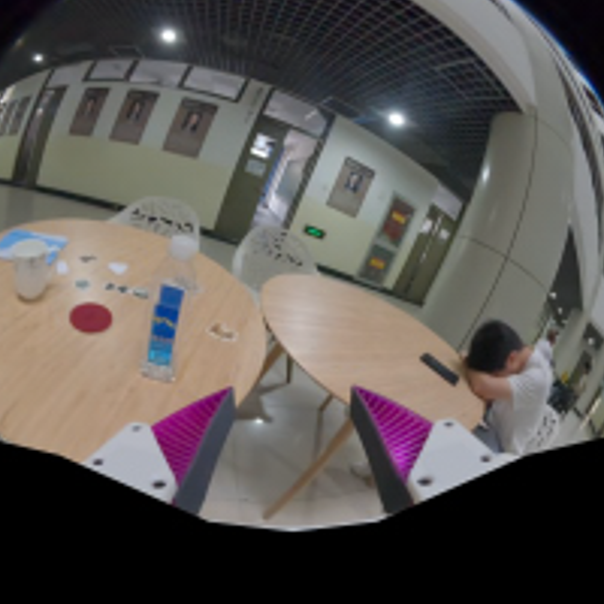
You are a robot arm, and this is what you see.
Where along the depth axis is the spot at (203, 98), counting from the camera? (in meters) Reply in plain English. Maybe 2.72 meters.
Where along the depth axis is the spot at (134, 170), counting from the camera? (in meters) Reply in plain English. Maybe 2.94 meters.
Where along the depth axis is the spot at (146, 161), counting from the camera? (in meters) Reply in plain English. Maybe 2.94 meters.
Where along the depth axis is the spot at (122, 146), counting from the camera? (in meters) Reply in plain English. Maybe 2.68 meters.
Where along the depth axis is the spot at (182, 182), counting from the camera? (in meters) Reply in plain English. Maybe 3.27 meters.
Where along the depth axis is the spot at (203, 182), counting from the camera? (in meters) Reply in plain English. Maybe 3.36 meters.
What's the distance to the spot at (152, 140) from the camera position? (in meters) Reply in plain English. Somewhere near 2.82 meters.
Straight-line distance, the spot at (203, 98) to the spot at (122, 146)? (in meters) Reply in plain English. Roughly 1.41 meters.
